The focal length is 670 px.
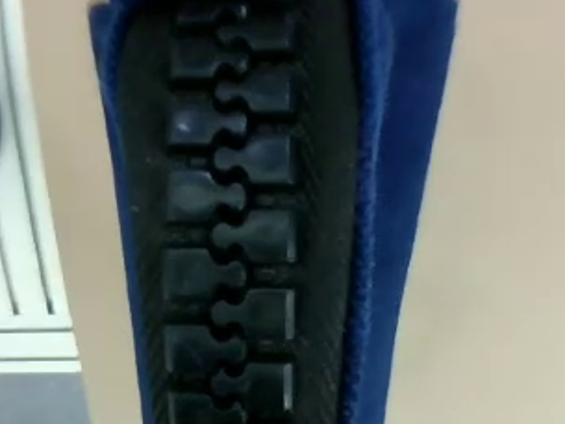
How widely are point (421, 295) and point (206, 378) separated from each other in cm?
31.3

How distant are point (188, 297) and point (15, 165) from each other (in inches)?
17.09

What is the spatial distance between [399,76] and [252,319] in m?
0.06

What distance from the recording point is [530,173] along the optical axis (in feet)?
1.11

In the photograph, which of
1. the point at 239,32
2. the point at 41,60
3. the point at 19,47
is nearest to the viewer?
the point at 239,32

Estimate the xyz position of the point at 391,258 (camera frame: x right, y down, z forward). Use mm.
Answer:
(20, 8, 125)

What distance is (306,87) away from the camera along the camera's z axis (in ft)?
0.22

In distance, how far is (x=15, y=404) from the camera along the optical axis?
1.50 m

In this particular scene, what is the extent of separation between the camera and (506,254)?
359mm

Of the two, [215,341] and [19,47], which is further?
[19,47]

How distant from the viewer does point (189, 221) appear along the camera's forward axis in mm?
67

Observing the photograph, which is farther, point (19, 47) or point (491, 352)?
point (19, 47)

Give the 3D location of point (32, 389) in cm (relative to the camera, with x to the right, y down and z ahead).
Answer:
(-59.1, 41.0, 147.4)

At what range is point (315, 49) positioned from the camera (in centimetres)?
6.7

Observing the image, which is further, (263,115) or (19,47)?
(19,47)

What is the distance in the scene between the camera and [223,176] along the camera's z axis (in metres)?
0.07

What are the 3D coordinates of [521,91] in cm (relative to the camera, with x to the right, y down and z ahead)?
(11.8, -6.2, 31.9)

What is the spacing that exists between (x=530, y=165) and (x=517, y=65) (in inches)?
2.14

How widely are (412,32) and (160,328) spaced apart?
0.07m

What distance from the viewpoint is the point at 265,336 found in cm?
6.8

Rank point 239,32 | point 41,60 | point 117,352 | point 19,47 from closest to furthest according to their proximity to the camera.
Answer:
point 239,32, point 41,60, point 117,352, point 19,47

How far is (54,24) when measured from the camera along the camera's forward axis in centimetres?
29.6

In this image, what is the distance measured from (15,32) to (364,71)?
411 millimetres
